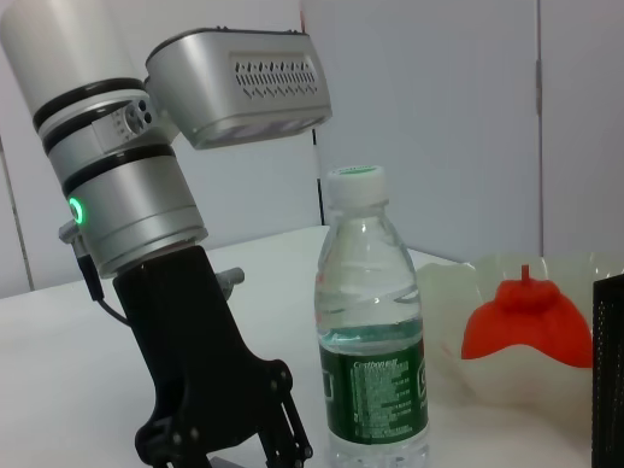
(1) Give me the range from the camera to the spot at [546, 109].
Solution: 67.2 centimeters.
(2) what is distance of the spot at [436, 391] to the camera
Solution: 53.0 centimeters.
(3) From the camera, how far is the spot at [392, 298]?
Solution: 39.7 centimeters.
